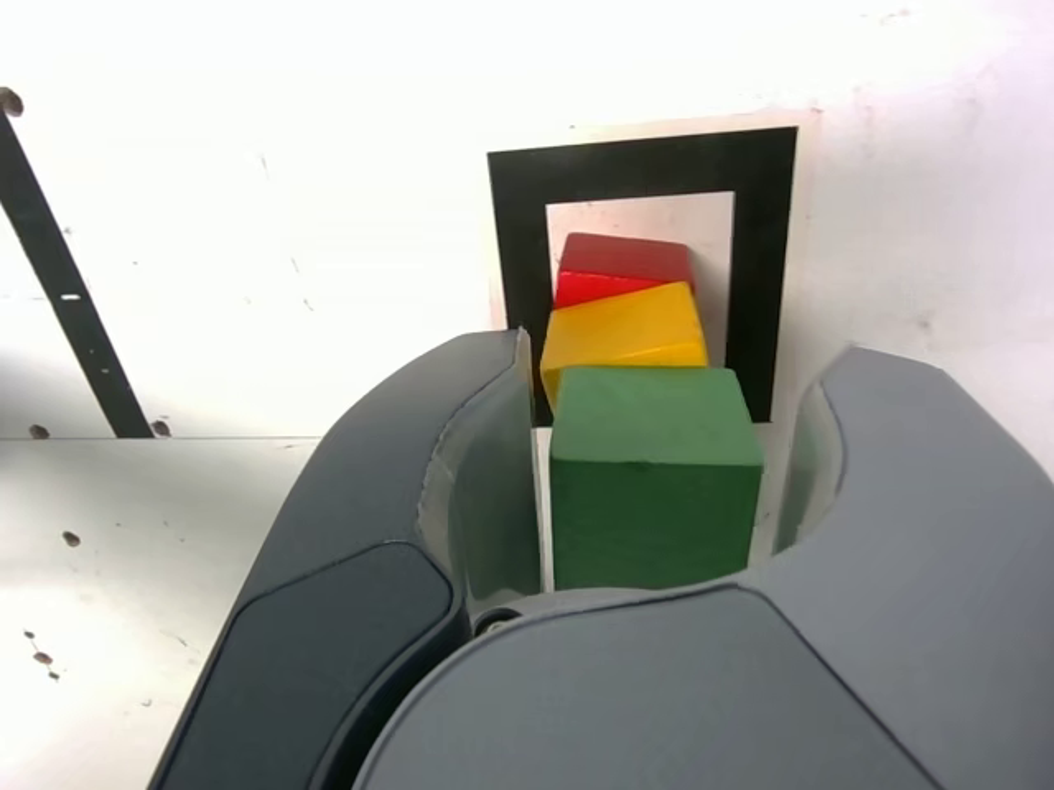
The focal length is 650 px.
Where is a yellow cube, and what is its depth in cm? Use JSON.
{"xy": [649, 328], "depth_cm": 16.3}
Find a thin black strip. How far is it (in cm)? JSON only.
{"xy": [96, 341], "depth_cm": 26.9}
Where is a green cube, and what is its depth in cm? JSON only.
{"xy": [643, 530], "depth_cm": 12.2}
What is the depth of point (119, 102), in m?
0.219
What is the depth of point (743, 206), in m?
0.210
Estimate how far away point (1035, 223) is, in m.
0.201
